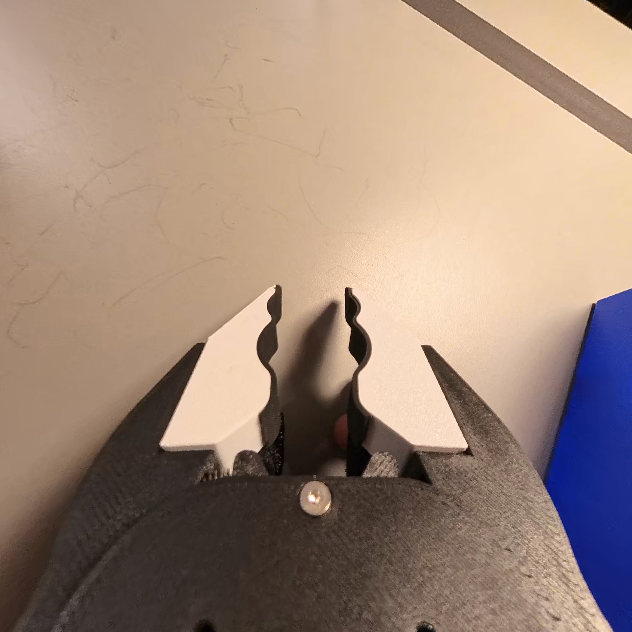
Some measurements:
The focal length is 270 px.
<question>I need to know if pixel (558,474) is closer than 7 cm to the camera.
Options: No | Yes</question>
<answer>No</answer>
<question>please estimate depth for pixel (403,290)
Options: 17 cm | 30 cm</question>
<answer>17 cm</answer>
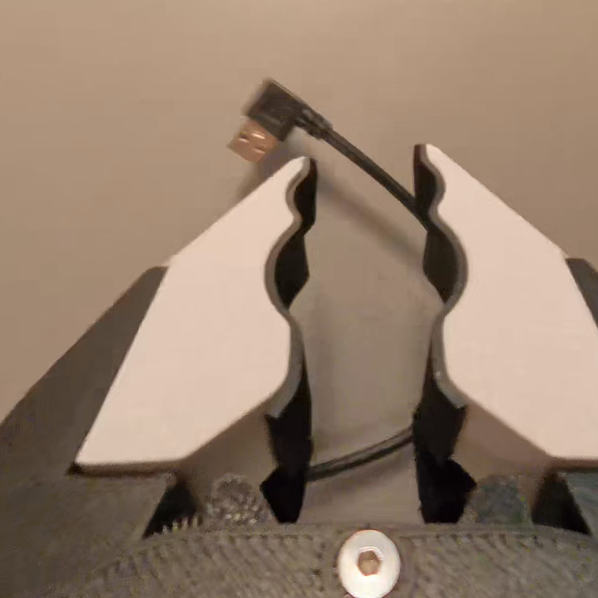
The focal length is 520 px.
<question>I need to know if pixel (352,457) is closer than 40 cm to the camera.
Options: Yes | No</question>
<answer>Yes</answer>
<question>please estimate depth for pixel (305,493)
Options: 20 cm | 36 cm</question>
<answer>20 cm</answer>
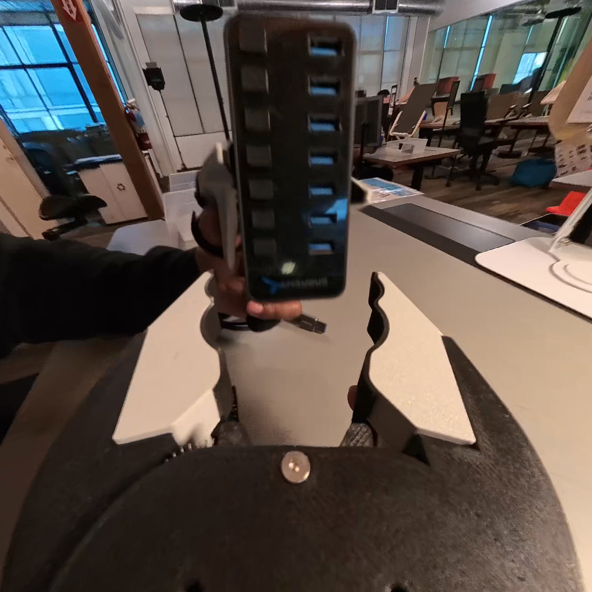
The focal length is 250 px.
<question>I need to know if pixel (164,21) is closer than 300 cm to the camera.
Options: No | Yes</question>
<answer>No</answer>
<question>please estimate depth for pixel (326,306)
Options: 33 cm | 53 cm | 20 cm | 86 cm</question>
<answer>33 cm</answer>
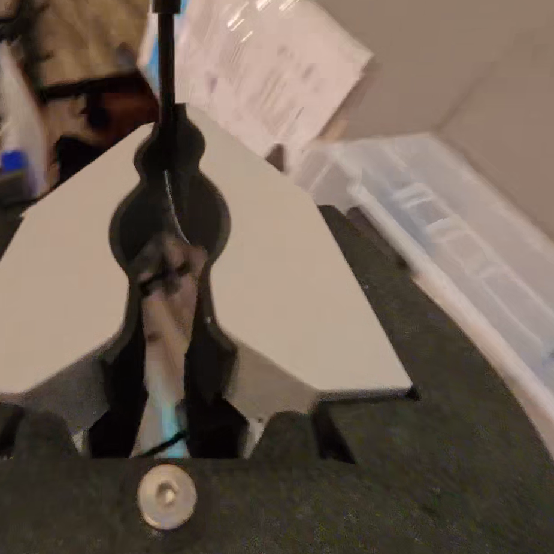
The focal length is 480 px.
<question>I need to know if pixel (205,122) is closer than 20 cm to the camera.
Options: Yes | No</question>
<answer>Yes</answer>
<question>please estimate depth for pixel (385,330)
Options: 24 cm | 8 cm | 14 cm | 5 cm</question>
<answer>8 cm</answer>
